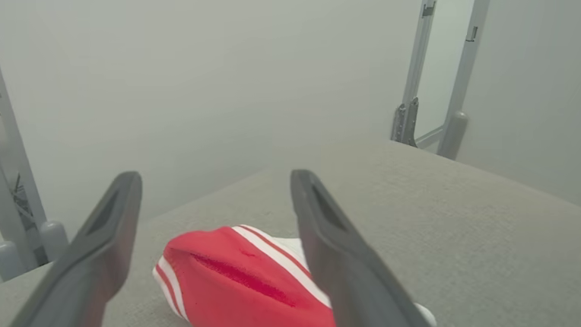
further back: point 100,24 or point 119,129:
point 119,129
depth to point 415,187:
19.6 in
closest to lens, point 379,321 or point 109,122:
point 379,321
point 290,271 distance to camera:
10.3 in
